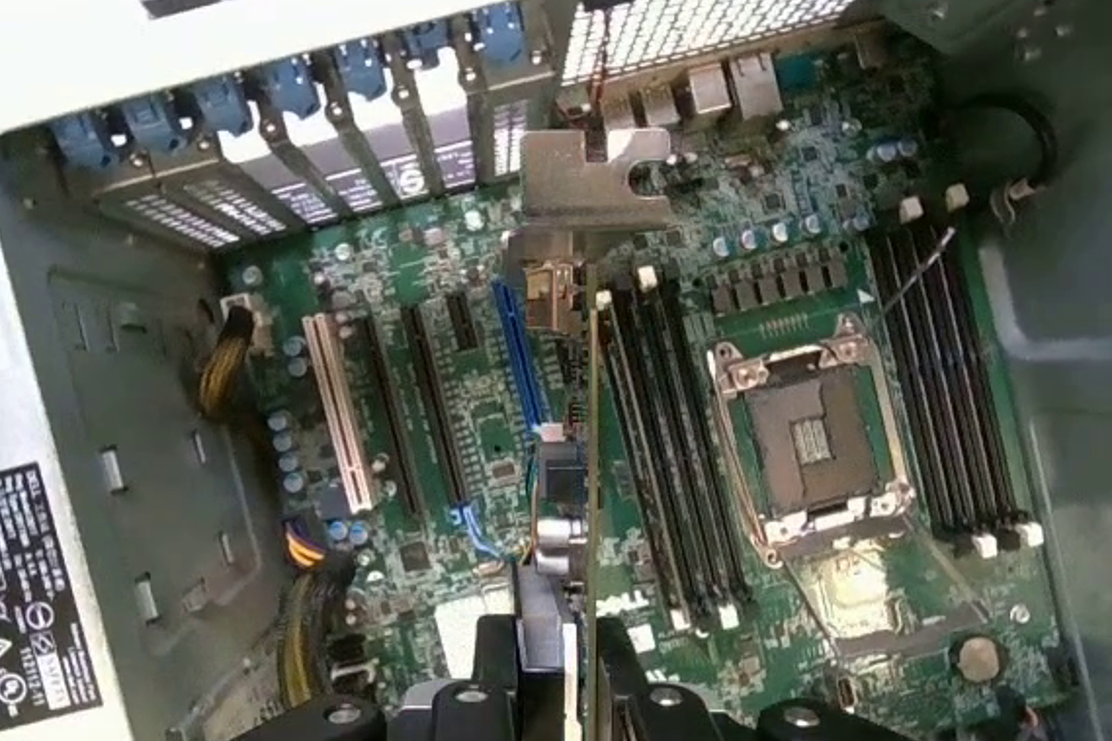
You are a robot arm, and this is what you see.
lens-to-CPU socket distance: 336 mm
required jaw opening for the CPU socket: 78 mm
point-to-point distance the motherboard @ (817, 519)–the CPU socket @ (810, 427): 40 mm
